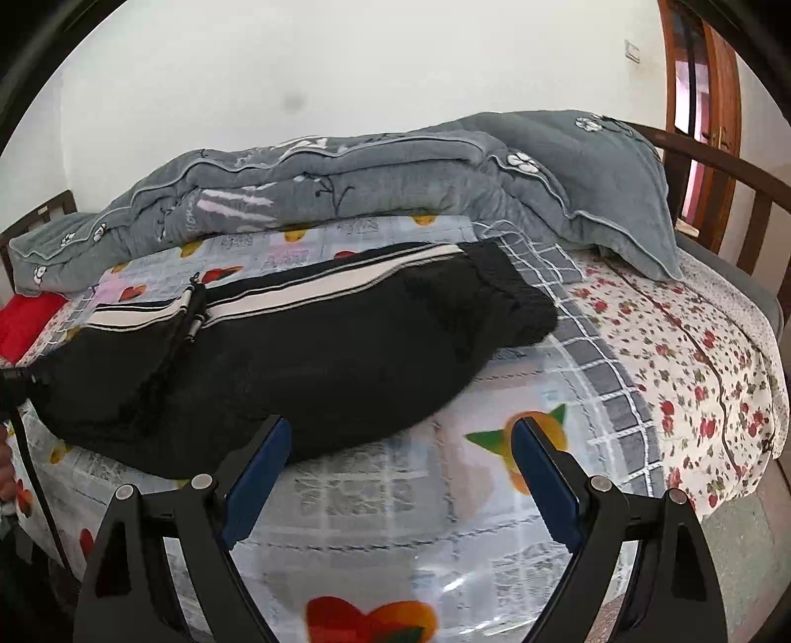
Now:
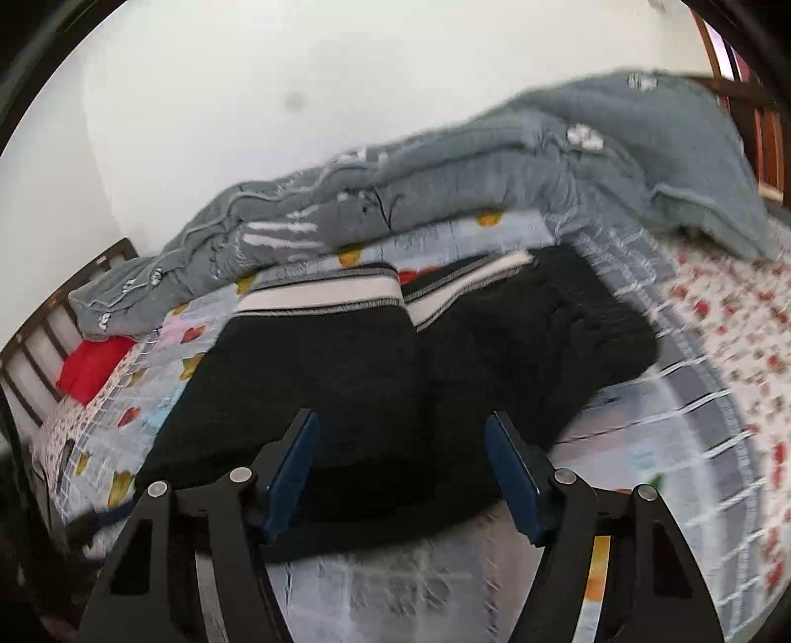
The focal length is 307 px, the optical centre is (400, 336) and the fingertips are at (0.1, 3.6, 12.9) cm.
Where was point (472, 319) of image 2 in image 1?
[410, 288]
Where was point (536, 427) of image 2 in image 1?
[458, 369]
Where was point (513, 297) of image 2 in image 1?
[446, 275]
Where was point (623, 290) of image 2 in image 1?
[535, 285]
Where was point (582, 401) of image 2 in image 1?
[495, 354]
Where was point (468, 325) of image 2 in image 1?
[406, 291]
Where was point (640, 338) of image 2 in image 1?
[549, 312]
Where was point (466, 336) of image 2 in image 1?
[405, 299]
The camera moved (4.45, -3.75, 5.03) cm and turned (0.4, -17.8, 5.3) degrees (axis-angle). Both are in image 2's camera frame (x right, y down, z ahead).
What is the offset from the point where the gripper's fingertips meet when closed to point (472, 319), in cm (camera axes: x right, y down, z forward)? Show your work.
In image 1: (410, 288)
Lens distortion: small
Without the rotation = (410, 288) rotated by (-0.4, 17.8, -5.3) degrees = (505, 282)
Parallax in y = 282 - 319 = -37 px
Pixels from centre = 282 - 336 = -54 px
Depth = (focal length × move down - pixels from centre × move ahead) / parallax = (307 × (-3.75) - (-54) × 5.03) / (-37) = (-1151.25 - (-271.62)) / (-37) = -879.63 / (-37) = 23.8 cm
Right of the camera = (x - centre x) × depth / focal length = (472 - 400) × 23.8 / 307 = 5.6 cm
Down from the camera = (y - centre y) × depth / focal length = (319 - 336) × 23.8 / 307 = -1.3 cm
From the fingertips = (right, down, depth) - fingertips = (5.6, -1.3, 23.8) - (0.1, 3.6, 12.9) = (5.5, -4.9, 10.9) cm
Is that point where the fingertips would close? no
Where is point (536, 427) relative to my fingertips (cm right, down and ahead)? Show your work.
In image 1: (458, 369)
Lens distortion: too large to triangulate
Estimated depth ≈ 14.3 cm
Right of the camera ≈ 7.1 cm
Down from the camera ≈ 4.7 cm
From the fingertips = (right, down, depth) - fingertips = (7.1, 4.7, 14.3) - (0.1, 3.6, 12.9) = (7.0, 1.1, 1.4) cm
Is that point where the fingertips would close? no
